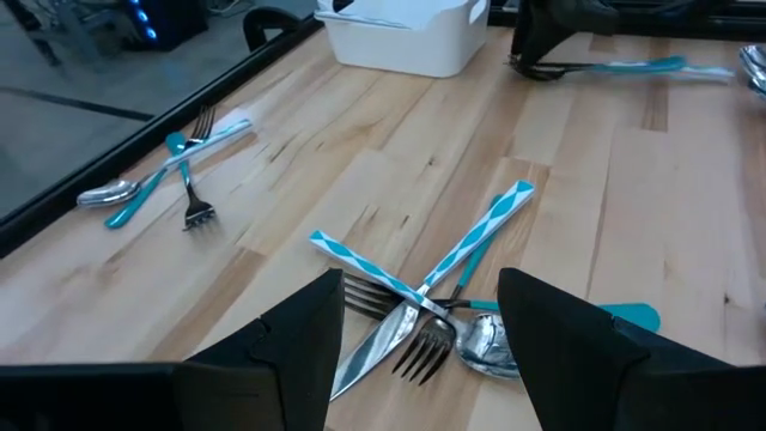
If the goal is to move the gripper away from the teal-and-white handle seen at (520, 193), is the correct sideways direction left or right?

left

On the screen, which way vertically is the white bin seen at (411, 36) from the teal-and-white handle? Up or down?

up

To reach the teal-and-white handle, which is stationary, would the white bin seen at (411, 36) move closer to the camera or farther from the camera?

closer

